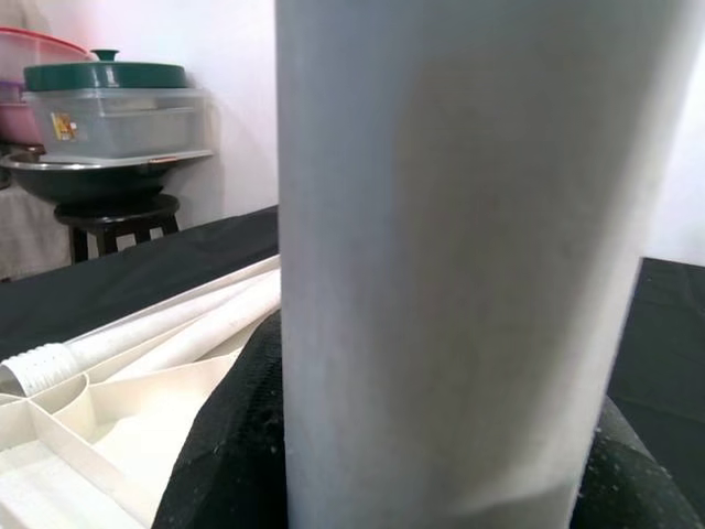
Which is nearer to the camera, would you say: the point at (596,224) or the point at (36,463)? The point at (596,224)
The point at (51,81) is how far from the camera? 80.9 cm
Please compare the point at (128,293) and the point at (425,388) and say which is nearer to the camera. The point at (425,388)
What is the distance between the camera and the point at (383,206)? 5.6 cm
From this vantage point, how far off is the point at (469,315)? 5.7 cm
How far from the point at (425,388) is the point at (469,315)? 1.2 cm
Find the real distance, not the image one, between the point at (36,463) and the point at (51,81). 82.5 cm
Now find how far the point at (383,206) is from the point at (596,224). 2.6 cm
